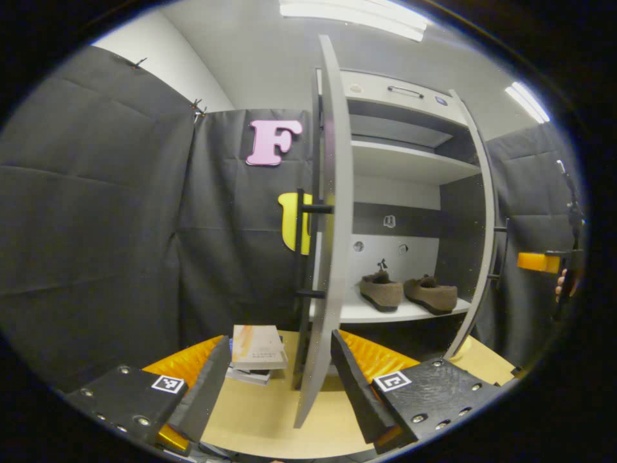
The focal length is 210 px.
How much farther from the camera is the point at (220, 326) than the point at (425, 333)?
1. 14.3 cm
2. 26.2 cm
2. 26.2 cm
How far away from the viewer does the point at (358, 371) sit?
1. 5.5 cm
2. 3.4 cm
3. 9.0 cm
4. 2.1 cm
3. 9.0 cm
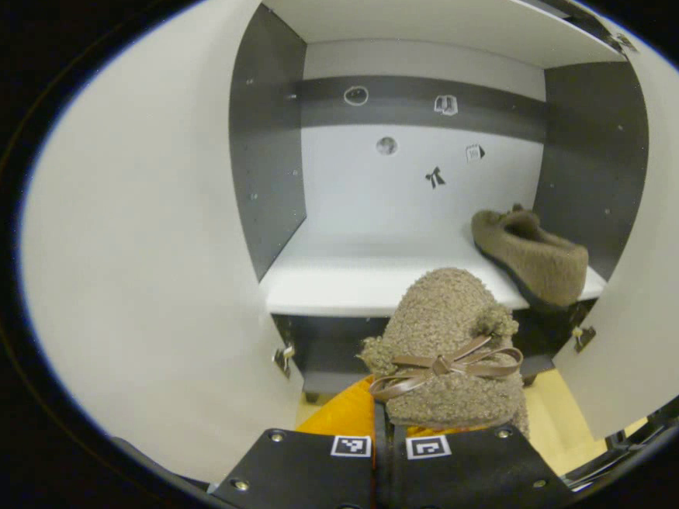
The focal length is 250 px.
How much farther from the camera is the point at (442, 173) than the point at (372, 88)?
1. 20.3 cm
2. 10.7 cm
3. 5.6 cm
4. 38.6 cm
3. 5.6 cm
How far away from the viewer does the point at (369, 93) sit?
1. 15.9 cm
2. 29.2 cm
2. 29.2 cm
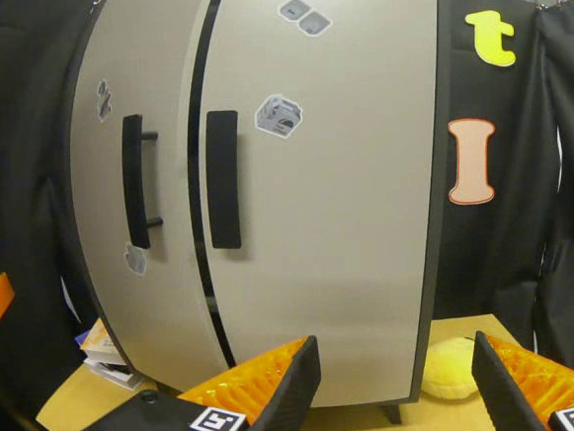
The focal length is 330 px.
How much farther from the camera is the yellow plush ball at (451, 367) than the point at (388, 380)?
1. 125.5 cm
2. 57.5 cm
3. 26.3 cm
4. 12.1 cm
4. 12.1 cm
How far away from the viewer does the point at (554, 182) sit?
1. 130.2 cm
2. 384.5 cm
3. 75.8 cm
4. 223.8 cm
3. 75.8 cm
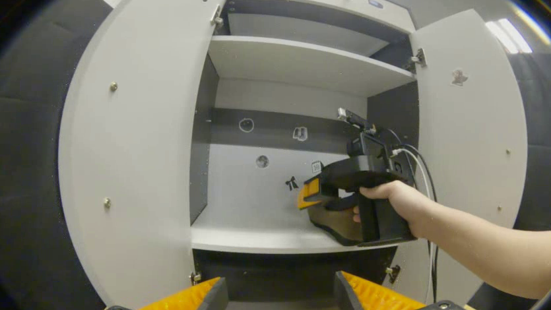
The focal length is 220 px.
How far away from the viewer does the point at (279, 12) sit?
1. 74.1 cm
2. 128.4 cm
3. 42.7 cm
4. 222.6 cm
3. 42.7 cm
